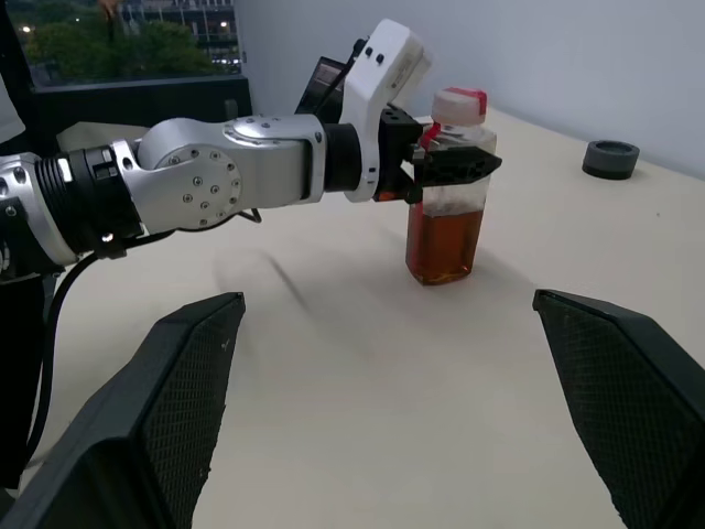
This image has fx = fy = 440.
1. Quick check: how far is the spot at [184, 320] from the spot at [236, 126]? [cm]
About 23.3 centimetres apart.
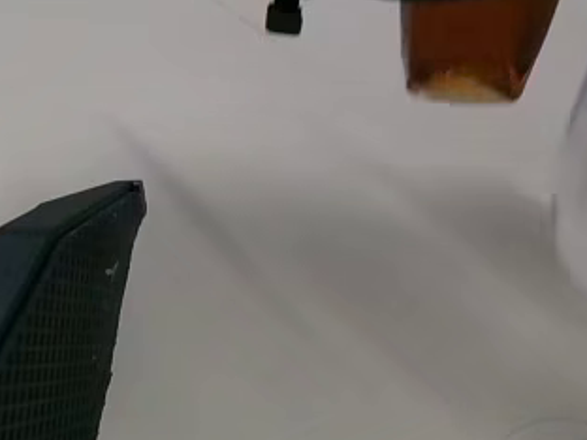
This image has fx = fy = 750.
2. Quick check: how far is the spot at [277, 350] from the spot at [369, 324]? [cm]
About 4.3 centimetres apart.
